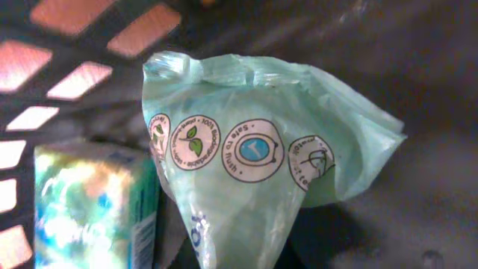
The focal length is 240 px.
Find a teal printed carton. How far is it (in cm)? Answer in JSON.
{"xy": [90, 202], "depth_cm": 9.7}
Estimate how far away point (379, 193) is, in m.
0.088
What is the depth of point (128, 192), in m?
0.094
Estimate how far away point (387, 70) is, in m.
0.083
